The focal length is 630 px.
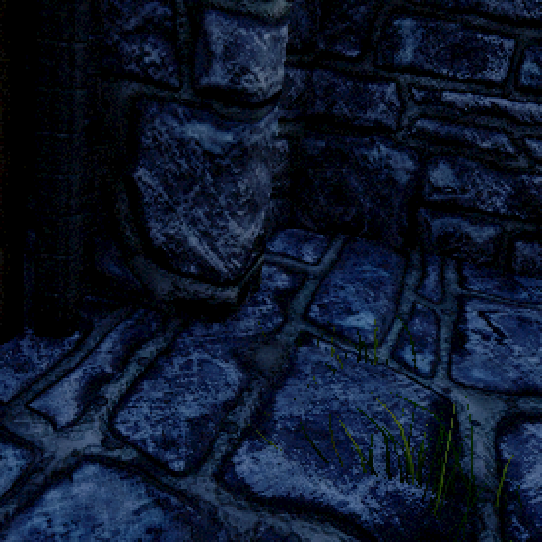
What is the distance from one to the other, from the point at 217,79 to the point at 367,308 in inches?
61.7

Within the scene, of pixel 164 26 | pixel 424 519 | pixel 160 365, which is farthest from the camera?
pixel 160 365

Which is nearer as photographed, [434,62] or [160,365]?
[160,365]

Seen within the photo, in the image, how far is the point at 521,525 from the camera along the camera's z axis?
7.52ft

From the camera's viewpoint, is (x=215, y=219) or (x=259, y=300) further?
(x=259, y=300)

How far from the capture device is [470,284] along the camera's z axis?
4021mm

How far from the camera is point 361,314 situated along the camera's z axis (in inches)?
139

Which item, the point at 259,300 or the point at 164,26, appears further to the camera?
the point at 259,300

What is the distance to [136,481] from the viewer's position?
2.31m

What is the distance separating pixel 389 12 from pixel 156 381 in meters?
2.68

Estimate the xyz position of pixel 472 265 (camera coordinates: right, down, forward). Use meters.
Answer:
(1.41, -0.06, 4.31)

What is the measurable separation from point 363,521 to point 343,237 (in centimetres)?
251

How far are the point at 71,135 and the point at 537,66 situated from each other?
9.19 ft

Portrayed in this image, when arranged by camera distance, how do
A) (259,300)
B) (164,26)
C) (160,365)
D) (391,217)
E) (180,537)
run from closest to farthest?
(180,537), (164,26), (160,365), (259,300), (391,217)

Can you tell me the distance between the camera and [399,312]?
11.8 feet

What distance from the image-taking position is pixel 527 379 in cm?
311

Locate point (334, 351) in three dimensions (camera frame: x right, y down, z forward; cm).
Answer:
(30, 35, 297)

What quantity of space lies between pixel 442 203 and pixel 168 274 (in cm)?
203

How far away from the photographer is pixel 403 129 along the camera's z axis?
412 centimetres

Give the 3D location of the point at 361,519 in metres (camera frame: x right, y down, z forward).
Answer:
(0.32, 0.82, 2.25)

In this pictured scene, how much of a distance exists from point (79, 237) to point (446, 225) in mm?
2508

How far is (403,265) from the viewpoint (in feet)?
13.7

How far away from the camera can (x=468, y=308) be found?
3722 mm
